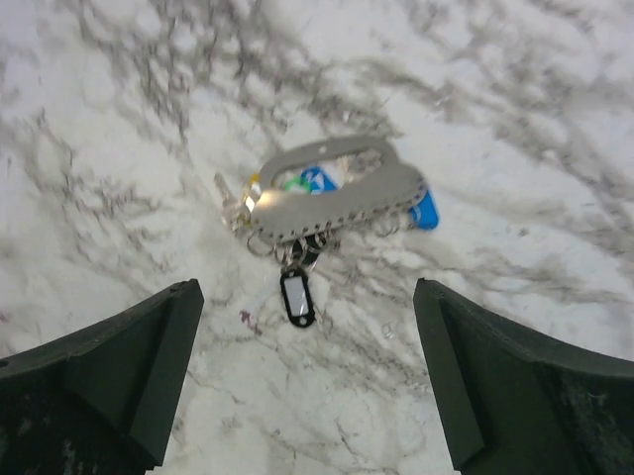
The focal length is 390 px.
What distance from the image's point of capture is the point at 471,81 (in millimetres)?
361

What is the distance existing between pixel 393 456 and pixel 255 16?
410 mm

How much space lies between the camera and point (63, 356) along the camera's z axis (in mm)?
79

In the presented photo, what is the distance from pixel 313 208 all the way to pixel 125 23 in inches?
10.44

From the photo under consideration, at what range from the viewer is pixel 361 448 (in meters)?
0.294

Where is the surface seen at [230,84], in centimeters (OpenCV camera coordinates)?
(-8.3, -14.5, 36.0)

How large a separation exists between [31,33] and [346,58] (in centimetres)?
30.5

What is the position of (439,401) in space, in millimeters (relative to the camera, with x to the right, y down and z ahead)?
(37, 50, 119)

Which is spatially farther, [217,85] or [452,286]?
[217,85]

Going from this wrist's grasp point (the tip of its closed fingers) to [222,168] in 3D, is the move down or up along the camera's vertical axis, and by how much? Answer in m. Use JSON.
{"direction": "up", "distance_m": 0.083}

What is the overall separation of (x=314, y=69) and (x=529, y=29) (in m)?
0.214

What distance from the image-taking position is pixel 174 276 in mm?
322

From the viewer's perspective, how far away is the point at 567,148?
1.138 ft

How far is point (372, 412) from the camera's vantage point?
0.982ft

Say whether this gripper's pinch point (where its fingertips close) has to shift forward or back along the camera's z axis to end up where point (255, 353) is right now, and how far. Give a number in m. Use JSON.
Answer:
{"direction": "forward", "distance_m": 0.160}

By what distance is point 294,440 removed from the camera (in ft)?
0.968

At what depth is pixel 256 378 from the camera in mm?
305

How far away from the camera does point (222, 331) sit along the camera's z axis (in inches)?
12.30

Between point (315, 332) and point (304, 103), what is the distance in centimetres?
20.4

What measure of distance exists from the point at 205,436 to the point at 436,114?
33.5 centimetres

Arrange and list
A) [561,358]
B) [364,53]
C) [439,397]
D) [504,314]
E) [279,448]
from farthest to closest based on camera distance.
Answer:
[364,53] → [504,314] → [279,448] → [439,397] → [561,358]

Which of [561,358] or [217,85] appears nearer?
[561,358]

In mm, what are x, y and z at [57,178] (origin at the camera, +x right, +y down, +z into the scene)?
(-232, -55, 340)

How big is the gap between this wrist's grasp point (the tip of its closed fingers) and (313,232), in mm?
177

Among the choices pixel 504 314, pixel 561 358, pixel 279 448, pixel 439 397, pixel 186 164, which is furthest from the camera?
pixel 186 164

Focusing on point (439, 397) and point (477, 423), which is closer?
point (477, 423)

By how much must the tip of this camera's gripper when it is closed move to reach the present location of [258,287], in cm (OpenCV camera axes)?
(-4.5, 1.9, 17.1)
